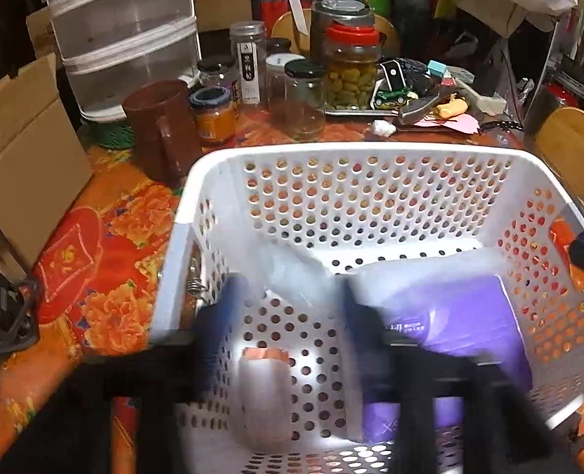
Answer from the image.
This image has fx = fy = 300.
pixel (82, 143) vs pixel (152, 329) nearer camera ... pixel (152, 329)
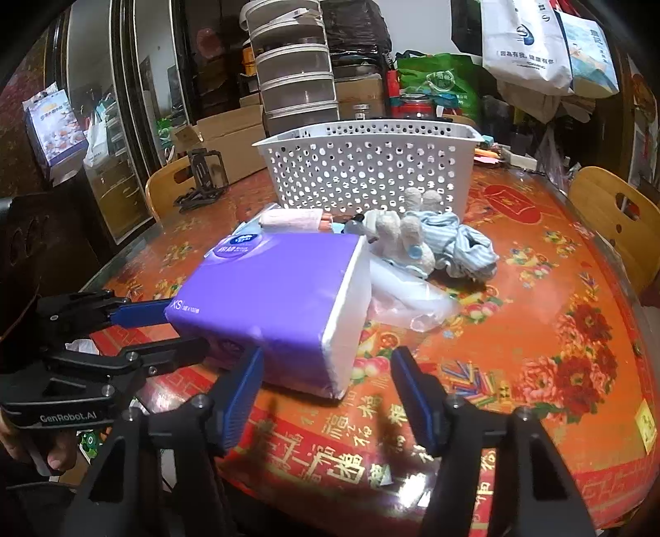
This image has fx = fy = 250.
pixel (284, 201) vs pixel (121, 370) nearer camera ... pixel (121, 370)
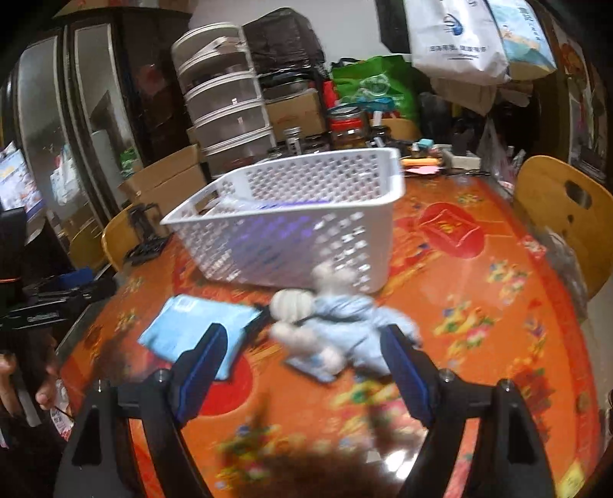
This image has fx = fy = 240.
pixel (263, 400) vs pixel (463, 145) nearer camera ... pixel (263, 400)
